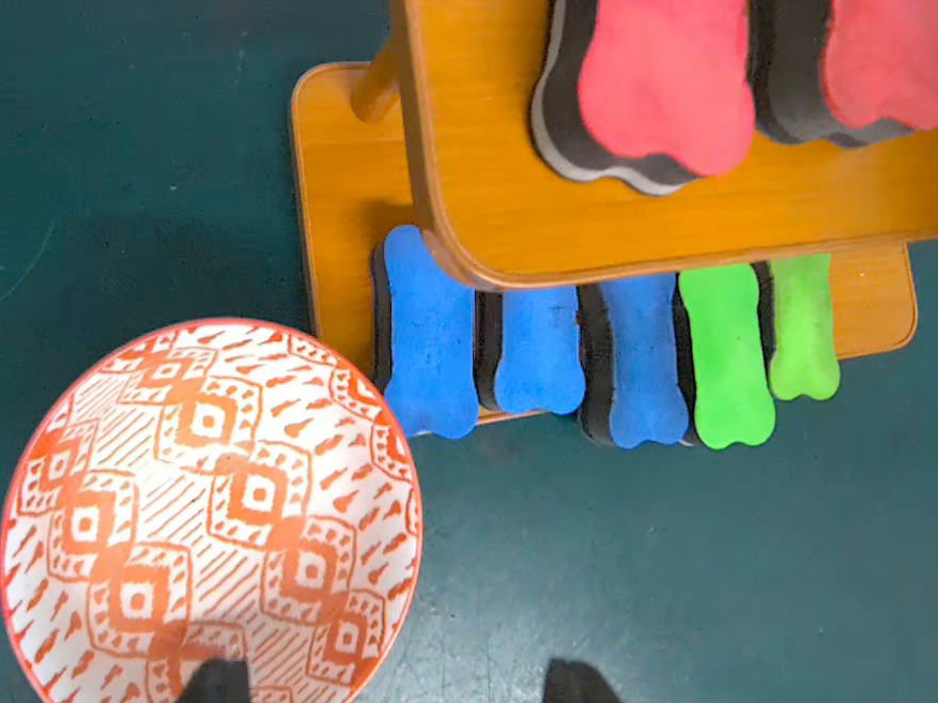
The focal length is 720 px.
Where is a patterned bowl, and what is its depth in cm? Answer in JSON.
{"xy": [213, 508], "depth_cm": 24.4}
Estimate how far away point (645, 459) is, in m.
0.307
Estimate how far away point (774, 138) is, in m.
0.158
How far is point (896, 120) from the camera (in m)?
0.145
